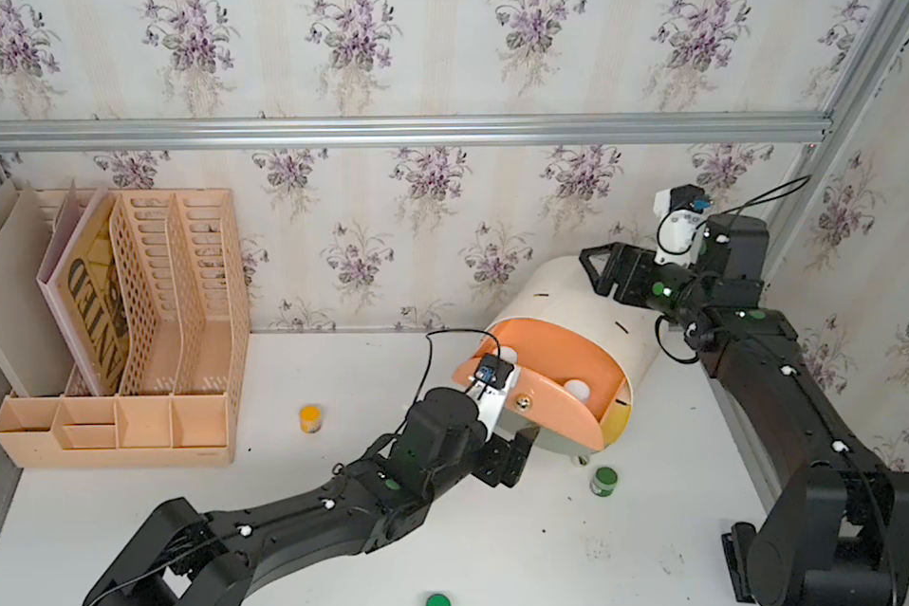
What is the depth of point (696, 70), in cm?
93.9
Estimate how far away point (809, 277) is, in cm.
105.0
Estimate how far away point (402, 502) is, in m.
0.669
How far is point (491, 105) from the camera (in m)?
0.977
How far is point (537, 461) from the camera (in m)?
1.045
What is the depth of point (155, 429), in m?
1.049
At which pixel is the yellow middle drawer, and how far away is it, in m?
(619, 416), 0.913 m
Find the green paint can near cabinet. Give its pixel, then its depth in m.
(602, 485), 1.002 m
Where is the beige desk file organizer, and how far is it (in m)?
(175, 403), 1.018 m
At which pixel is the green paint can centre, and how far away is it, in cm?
(438, 605), 88.0 cm
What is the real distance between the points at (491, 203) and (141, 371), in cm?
62.2
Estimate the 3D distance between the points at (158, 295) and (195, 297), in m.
0.070
